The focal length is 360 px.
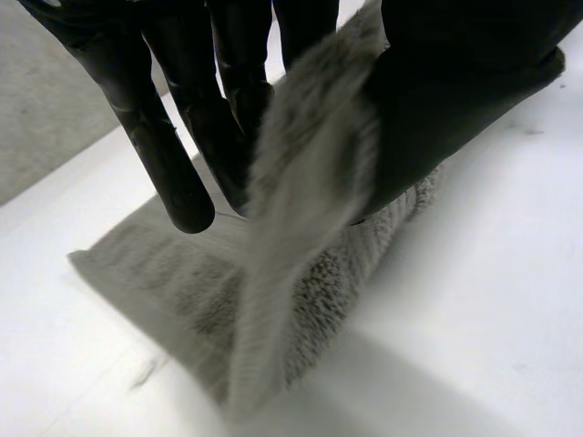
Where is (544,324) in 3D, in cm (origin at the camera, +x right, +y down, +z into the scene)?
(13.7, 5.6, 19.2)

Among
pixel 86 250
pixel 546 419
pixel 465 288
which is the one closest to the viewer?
pixel 546 419

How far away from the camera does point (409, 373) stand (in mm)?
189

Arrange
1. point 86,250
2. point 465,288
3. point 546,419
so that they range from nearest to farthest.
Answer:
point 546,419 → point 465,288 → point 86,250

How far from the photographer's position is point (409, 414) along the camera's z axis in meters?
0.175

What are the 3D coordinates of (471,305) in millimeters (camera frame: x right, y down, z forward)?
(105, 49, 208)

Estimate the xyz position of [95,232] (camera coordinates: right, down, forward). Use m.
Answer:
(-0.208, 0.012, 0.375)

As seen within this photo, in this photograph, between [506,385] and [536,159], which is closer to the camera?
[506,385]

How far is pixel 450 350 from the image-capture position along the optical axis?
0.193 meters

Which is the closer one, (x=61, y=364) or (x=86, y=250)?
(x=61, y=364)

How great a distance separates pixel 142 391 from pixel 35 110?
0.584m

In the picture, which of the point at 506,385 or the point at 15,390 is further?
the point at 15,390

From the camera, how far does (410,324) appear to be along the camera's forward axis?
207 millimetres

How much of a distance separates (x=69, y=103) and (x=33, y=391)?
543 millimetres

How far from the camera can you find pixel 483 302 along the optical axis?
0.682 feet

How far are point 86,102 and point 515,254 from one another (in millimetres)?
703

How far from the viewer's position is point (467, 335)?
19.6 cm

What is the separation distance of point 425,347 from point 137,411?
173 millimetres

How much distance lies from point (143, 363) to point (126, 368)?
0.043ft

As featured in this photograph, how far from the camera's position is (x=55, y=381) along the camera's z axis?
24.7 centimetres

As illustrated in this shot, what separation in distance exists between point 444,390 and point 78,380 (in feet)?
0.761

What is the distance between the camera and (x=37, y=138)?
0.607 m

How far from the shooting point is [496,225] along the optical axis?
0.800ft
